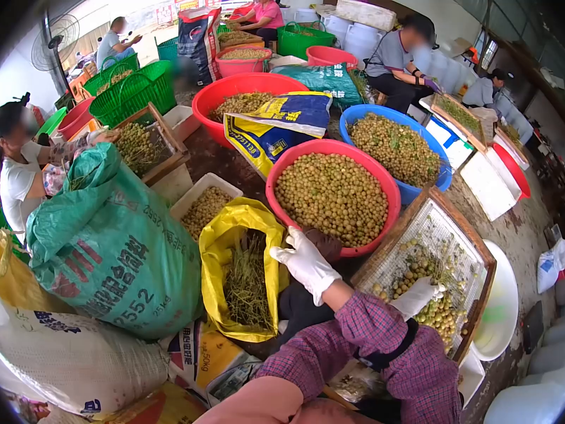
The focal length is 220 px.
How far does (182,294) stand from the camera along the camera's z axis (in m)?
0.535

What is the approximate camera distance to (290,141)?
0.863 meters

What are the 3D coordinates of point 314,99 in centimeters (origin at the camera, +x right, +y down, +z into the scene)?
(15.4, -55.9, 96.0)

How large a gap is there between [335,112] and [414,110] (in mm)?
471

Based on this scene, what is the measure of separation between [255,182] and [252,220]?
0.370 meters

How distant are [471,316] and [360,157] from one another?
66.7 centimetres

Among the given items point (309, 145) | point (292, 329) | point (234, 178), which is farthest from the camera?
point (234, 178)

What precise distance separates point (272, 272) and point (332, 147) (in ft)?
1.719

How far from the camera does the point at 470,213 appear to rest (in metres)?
0.761

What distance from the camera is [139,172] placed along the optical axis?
2.010 feet

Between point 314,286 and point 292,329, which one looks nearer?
point 314,286

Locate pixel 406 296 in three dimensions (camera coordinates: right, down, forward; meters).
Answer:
(0.231, 0.156, 0.335)

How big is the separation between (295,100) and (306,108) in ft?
0.351

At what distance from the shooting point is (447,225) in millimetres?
542

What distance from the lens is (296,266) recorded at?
0.987 ft

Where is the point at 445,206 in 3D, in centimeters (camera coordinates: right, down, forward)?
(52.7, -2.6, 55.7)

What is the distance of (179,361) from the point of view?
1.912ft

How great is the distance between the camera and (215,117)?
1044 mm

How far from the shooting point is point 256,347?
64.9 centimetres

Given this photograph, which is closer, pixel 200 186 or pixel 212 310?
pixel 212 310

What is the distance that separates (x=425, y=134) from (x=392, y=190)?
17.76 inches

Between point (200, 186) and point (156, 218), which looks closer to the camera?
point (156, 218)

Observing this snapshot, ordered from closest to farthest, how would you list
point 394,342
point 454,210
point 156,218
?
point 394,342 → point 156,218 → point 454,210
